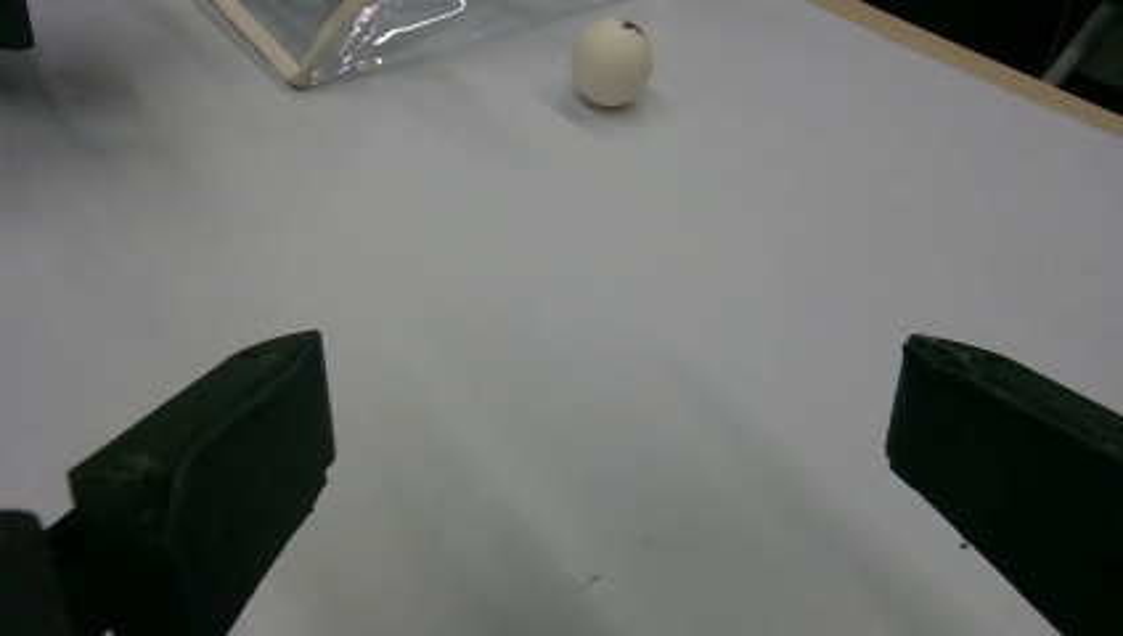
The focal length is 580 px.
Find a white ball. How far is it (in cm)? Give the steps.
Position in the image: (610, 62)
Edges: (573, 62), (652, 62)
Apparent span = 652 − 573 = 79 px
Actual span ≈ 3.8 cm
Depth = focal length × actual span ÷ apparent span = 580 × 3.8 ÷ 79 = 27.9 cm
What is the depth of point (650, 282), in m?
0.216
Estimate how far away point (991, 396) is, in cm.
7.2
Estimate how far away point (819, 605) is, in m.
0.148
